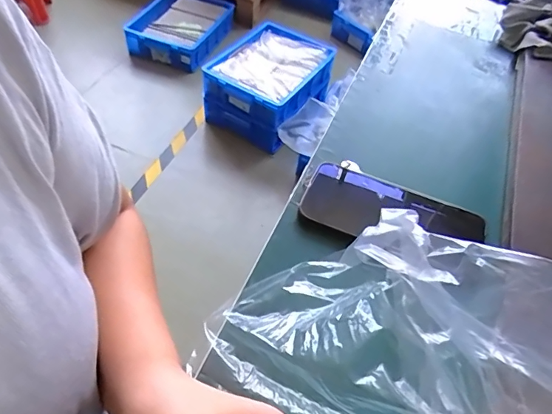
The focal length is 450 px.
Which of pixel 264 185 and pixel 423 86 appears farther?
pixel 264 185

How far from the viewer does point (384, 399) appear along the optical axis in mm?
248

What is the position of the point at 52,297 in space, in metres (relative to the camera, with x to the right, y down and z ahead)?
(-0.115, 0.047, 0.231)

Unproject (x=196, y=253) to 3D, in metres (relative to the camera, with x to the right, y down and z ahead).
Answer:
(-0.223, 0.130, 1.264)

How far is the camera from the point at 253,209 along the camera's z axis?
138.7cm

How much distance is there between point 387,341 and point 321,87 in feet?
4.866

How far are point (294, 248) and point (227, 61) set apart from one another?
1.296 metres

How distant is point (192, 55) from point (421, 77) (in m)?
1.403

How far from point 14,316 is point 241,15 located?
6.898ft

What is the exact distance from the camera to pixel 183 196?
1.453 meters

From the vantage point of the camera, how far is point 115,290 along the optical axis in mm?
310

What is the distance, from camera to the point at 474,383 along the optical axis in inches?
9.48

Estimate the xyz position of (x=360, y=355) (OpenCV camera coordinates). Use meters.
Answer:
(0.050, 0.088, 0.264)

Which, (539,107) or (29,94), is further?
(539,107)

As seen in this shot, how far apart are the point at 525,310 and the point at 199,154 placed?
4.602 feet

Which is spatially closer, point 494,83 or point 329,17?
point 494,83

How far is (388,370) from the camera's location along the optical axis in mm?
259

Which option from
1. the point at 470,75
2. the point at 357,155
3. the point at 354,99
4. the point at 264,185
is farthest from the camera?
the point at 264,185

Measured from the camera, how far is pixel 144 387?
24.0 cm

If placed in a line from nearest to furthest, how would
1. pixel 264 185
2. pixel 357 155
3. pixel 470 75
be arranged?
pixel 357 155
pixel 470 75
pixel 264 185

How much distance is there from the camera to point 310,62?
1.572 m

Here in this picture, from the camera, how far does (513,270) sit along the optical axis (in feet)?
0.768

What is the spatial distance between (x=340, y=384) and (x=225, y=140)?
4.600 feet
